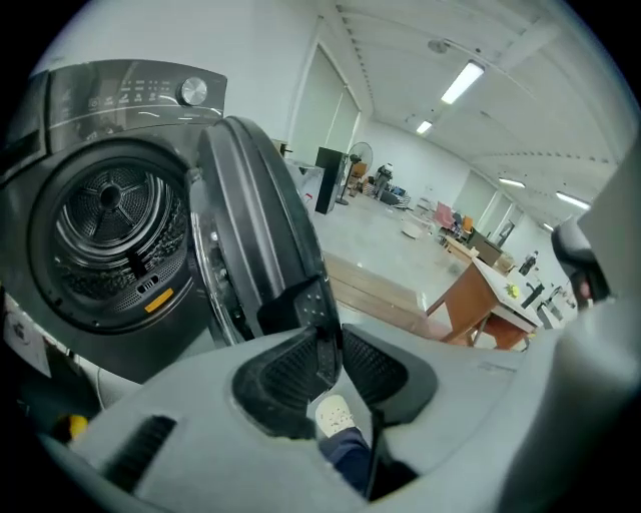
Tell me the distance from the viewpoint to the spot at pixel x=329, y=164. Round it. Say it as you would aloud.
Two hundred eighteen centimetres.
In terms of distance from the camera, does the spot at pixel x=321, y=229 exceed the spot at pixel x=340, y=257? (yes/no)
Yes.
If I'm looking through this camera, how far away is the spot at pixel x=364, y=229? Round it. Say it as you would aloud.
Two hundred fifty-six centimetres.
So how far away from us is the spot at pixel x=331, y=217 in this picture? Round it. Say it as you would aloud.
Two hundred fifty-eight centimetres.
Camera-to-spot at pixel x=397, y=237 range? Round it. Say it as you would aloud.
Two hundred seventy-four centimetres.
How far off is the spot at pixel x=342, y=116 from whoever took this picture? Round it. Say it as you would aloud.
Two hundred eighty-four centimetres.
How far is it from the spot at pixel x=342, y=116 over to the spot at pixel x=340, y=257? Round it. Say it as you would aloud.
Three hundred fifty centimetres.
